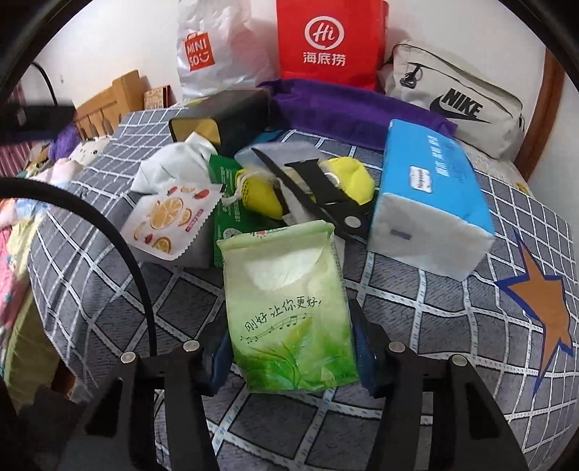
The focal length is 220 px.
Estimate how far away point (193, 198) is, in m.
0.140
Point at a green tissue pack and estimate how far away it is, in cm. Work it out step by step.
Position in the image: (289, 307)
Edges: (227, 322), (347, 300)
Apparent size = sqrt((347 - 227)**2 + (322 - 300)**2) = 122 px
True size ~ 5.0 cm
Distance from the camera = focal length * true size / apparent size = 220 * 5.0 / 122 = 9.0 cm
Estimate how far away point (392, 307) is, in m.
0.132
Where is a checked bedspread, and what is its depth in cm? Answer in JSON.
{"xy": [415, 325], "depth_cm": 12.3}
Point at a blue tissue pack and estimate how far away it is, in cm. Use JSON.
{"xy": [430, 195], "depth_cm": 11.4}
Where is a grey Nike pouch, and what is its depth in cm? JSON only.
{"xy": [456, 101], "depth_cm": 27.6}
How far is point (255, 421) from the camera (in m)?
0.089
